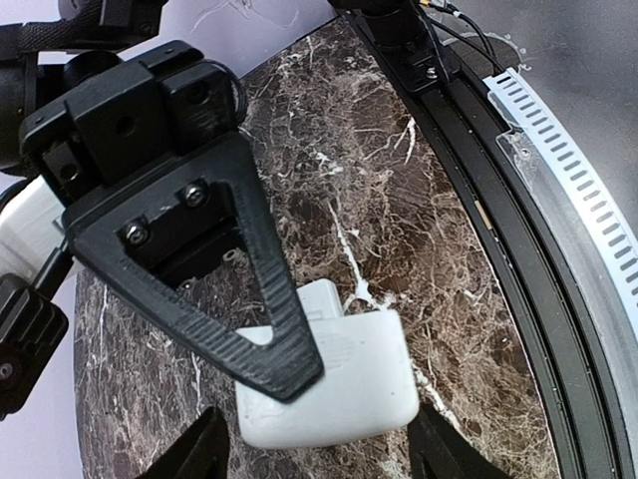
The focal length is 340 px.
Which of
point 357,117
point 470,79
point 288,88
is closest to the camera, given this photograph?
point 470,79

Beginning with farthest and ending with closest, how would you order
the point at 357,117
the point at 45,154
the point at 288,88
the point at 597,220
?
the point at 288,88
the point at 357,117
the point at 597,220
the point at 45,154

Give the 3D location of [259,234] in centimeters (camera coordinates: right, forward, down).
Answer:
(-1.4, 9.6, -0.2)

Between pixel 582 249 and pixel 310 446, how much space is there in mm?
256

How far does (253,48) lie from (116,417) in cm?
66.4

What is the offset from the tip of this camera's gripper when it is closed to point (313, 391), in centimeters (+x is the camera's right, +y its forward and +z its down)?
(-0.2, -0.9, -1.5)

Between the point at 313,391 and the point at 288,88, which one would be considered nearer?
the point at 313,391

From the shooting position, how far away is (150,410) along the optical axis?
384 mm

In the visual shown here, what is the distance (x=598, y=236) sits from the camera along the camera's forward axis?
206 mm

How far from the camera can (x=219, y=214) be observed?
110 mm

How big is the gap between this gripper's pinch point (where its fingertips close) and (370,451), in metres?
0.202

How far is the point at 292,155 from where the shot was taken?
0.400 meters

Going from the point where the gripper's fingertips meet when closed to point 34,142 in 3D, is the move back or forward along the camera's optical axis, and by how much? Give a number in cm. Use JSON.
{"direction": "back", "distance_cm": 2.0}

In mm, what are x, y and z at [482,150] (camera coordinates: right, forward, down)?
(163, 289, -86)

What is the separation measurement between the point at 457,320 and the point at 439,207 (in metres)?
0.101

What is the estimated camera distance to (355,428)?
0.080 m

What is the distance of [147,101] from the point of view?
85 mm

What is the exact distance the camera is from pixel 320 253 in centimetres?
33.6

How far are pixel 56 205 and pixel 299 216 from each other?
0.910ft

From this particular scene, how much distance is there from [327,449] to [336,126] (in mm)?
338

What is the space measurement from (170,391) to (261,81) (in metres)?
0.463

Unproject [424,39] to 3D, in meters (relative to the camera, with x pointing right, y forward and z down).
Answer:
(0.133, 0.339, -0.235)

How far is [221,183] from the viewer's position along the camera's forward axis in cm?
10.0

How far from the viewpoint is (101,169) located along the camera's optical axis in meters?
0.088

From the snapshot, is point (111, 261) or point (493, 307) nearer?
point (111, 261)

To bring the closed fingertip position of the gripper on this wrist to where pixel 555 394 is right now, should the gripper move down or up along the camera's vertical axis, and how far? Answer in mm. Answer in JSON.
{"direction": "down", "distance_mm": 61}
